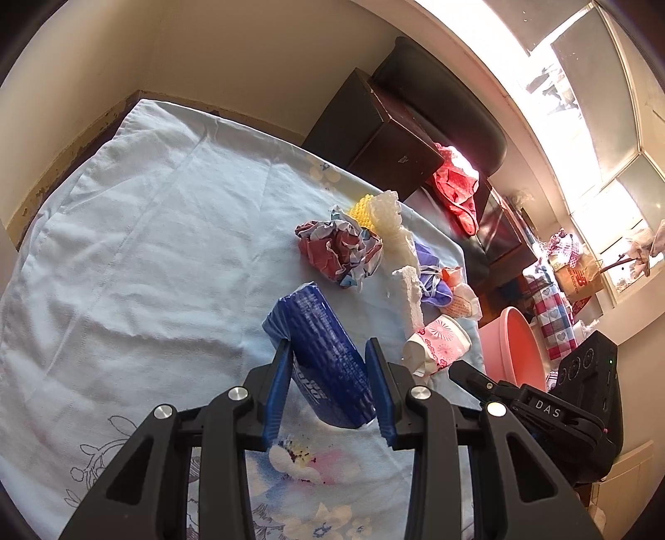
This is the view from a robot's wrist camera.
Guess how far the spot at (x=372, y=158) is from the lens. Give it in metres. 0.522 metres
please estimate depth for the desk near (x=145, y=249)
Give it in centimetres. 14.8 centimetres
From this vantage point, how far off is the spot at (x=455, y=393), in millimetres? 245 millimetres
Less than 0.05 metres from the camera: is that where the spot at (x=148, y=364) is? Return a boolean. False
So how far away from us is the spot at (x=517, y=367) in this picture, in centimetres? 41.4 centimetres
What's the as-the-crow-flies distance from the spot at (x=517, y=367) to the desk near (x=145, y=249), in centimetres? 62.4 centimetres
